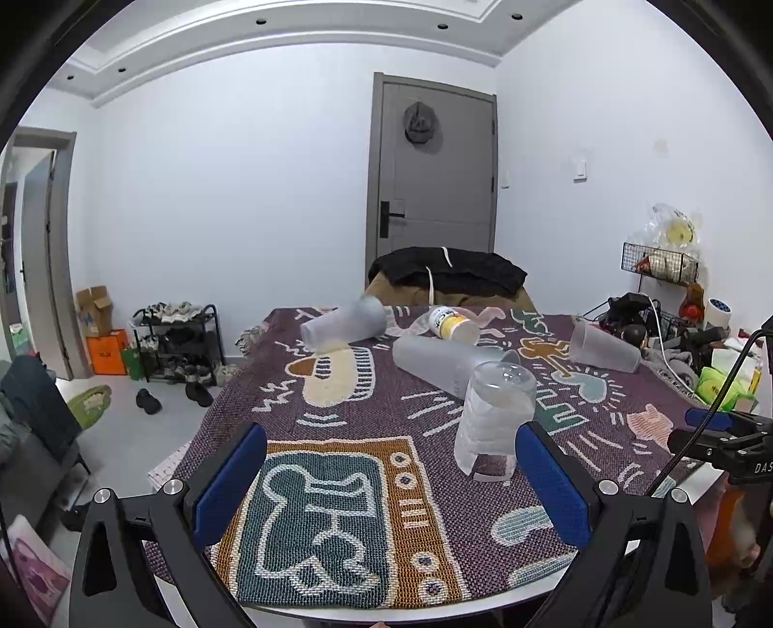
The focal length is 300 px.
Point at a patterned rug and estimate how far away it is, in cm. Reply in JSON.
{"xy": [361, 511], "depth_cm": 21.6}
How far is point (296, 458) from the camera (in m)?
0.270
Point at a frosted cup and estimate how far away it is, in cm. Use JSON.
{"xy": [355, 321], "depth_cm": 54.9}
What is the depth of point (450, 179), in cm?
173.6
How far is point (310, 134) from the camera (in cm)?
149.6
